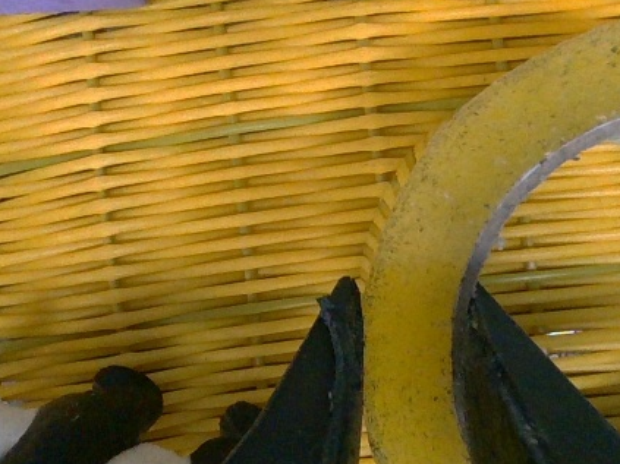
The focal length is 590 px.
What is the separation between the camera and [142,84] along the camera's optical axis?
0.146 metres

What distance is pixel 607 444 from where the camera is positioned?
0.063 meters

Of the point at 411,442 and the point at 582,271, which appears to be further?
the point at 582,271

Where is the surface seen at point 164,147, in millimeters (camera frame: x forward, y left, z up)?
(147, 36, 21)

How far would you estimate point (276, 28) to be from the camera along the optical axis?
142 mm

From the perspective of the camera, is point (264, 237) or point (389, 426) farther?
point (264, 237)

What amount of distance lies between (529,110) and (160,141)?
3.61 inches

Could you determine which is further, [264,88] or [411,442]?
[264,88]

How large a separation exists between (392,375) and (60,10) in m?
0.115

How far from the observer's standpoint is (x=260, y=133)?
0.483 feet

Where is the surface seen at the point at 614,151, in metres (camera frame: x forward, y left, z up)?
(0.137, -0.075, 0.020)

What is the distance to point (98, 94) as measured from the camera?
0.476 ft

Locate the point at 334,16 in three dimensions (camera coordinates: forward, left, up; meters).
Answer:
(0.140, -0.006, 0.053)

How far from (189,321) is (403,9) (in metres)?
0.094

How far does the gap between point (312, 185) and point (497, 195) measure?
0.202ft

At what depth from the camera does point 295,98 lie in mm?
144

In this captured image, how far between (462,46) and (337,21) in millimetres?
32

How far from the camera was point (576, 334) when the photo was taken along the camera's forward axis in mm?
141

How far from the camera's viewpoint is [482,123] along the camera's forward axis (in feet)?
0.299

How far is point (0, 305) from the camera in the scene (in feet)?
0.499

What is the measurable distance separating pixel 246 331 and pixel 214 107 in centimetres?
5.6
